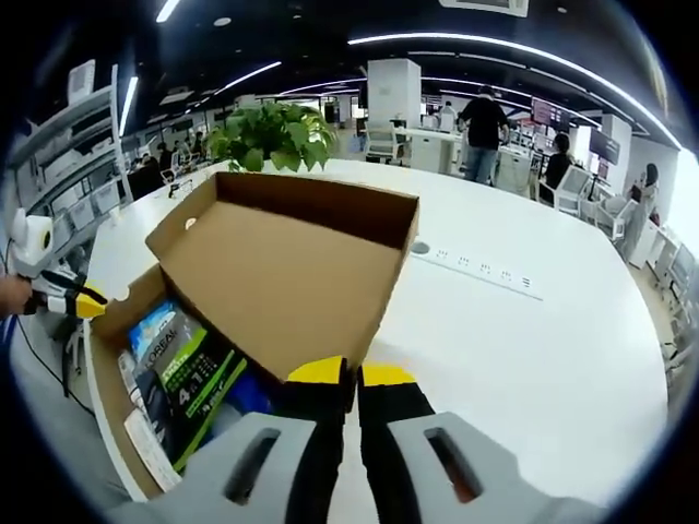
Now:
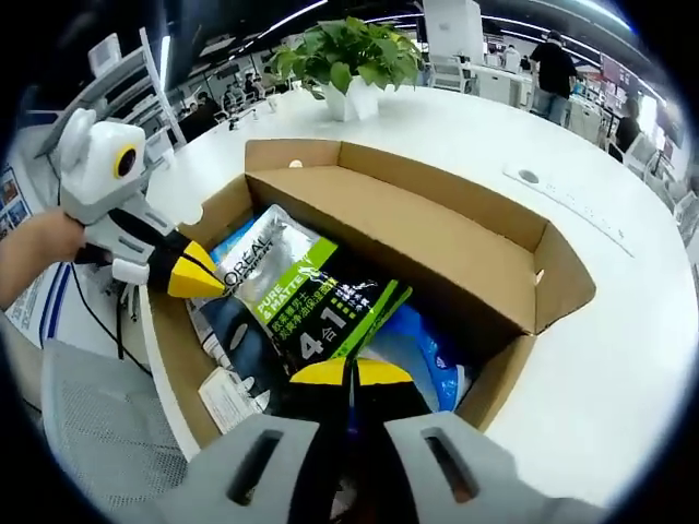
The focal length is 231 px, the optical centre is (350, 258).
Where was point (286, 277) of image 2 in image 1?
[179, 354]
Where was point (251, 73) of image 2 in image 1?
[202, 132]
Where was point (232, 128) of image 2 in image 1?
[171, 196]
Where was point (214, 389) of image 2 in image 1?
[134, 423]
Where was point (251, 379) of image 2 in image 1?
[156, 422]
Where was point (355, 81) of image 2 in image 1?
[266, 166]
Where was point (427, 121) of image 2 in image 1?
hidden
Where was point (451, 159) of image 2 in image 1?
hidden
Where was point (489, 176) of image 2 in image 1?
hidden
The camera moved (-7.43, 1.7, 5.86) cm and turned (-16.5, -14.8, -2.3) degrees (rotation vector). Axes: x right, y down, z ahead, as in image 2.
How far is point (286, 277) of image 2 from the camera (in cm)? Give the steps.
Match in image 1: (179, 354)
Lens distortion: too large to triangulate
Depth ≈ 15.7 cm
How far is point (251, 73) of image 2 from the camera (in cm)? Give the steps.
Match in image 1: (202, 132)
Lens distortion: too large to triangulate
Depth ≈ 398.5 cm
